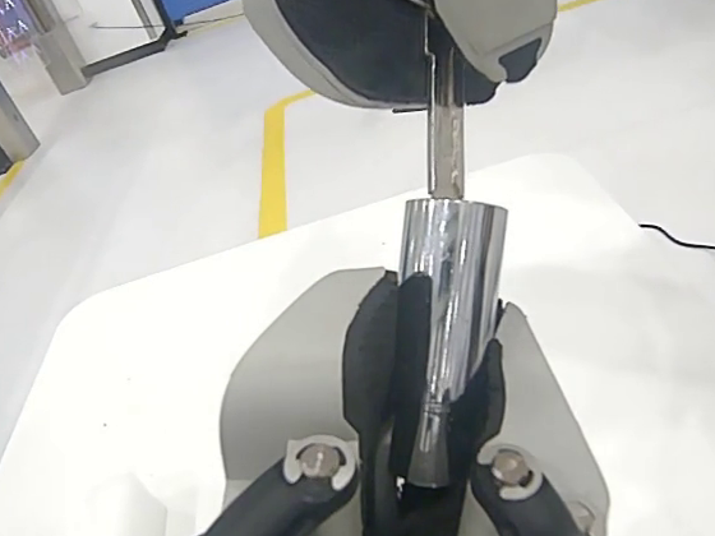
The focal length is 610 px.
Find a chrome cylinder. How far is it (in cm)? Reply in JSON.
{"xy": [448, 240], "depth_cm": 11.7}
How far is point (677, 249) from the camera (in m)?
1.459
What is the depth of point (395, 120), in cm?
246.0
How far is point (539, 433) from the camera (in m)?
0.105
